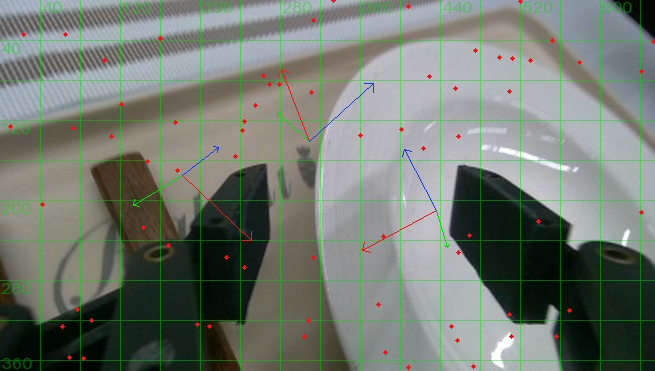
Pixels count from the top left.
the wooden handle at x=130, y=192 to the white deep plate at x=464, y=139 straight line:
0.157m
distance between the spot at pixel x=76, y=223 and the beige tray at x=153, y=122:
0.045m
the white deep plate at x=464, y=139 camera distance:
0.179m
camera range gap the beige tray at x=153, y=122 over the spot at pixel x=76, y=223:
0.022m
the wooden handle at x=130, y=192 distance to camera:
0.109m
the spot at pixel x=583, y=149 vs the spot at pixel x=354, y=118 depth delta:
0.057m
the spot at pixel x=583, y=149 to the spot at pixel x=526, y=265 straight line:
0.159m
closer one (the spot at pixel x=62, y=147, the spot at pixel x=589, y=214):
the spot at pixel x=62, y=147
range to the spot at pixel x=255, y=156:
0.142m
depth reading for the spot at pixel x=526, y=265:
0.070m
